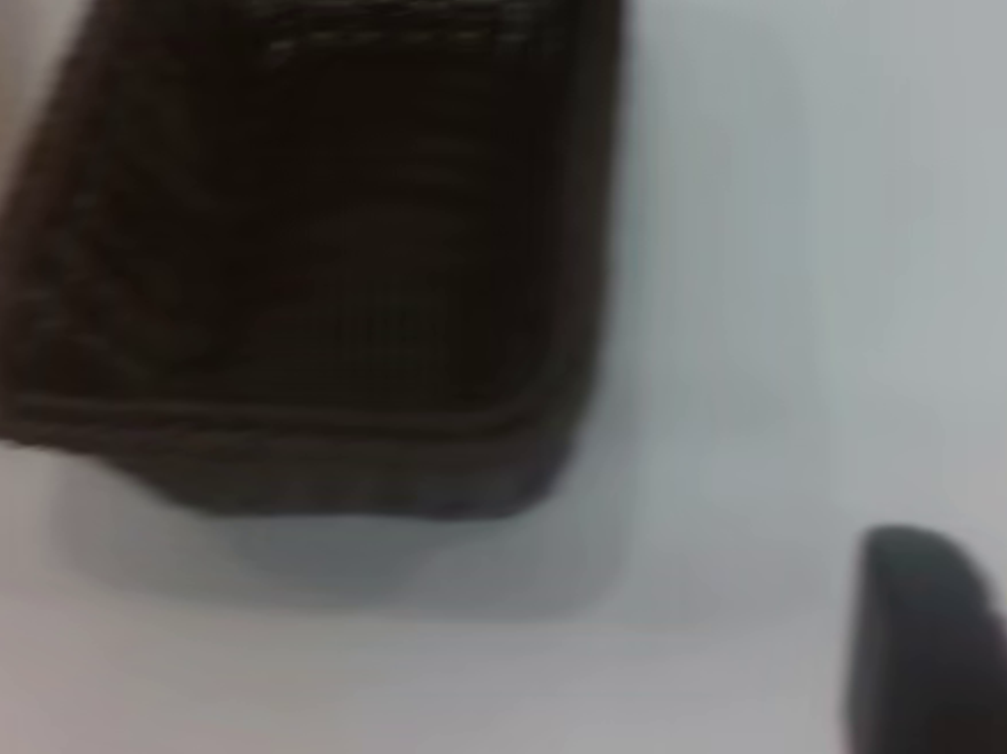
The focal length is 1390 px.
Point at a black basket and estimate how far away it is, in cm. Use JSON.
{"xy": [313, 170], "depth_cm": 57.6}
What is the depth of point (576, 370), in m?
0.417
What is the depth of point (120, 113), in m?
0.494
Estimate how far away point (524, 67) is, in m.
0.609
